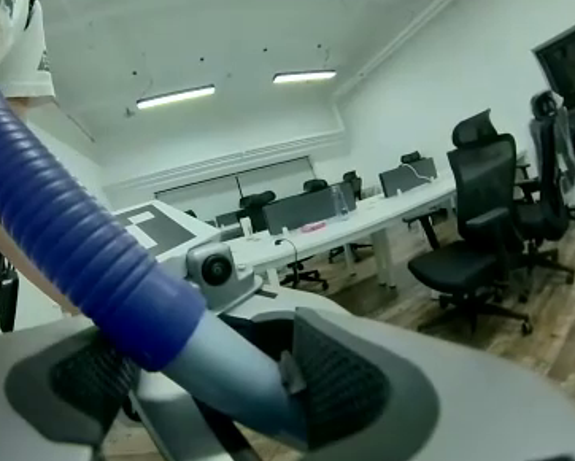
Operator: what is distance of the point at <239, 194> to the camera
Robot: 510.4 cm
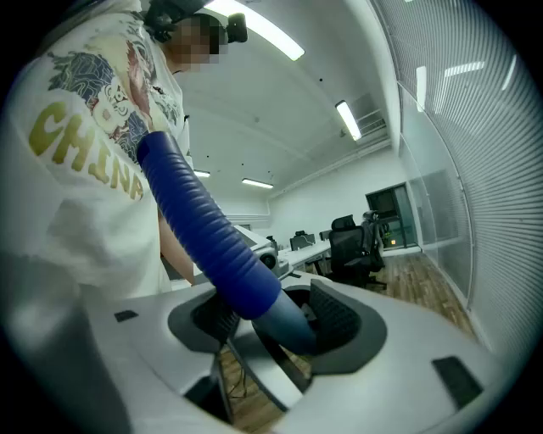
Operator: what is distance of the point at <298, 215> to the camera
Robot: 490.9 cm
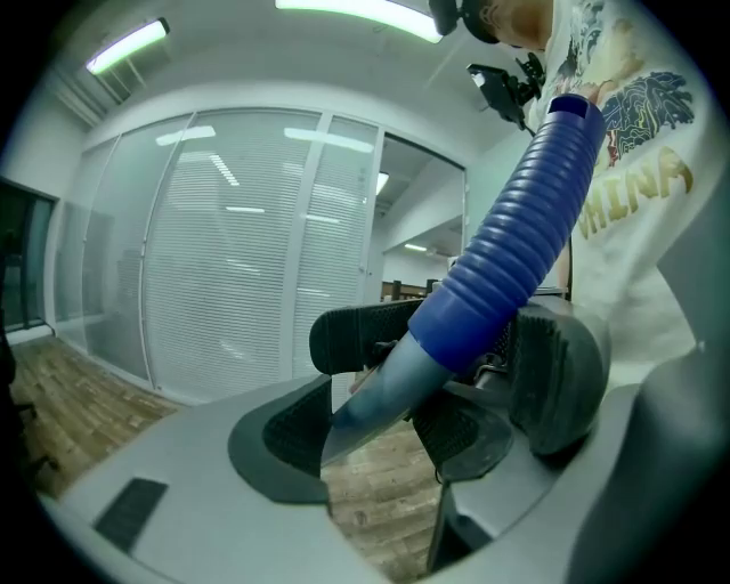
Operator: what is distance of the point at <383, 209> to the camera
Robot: 500.1 cm
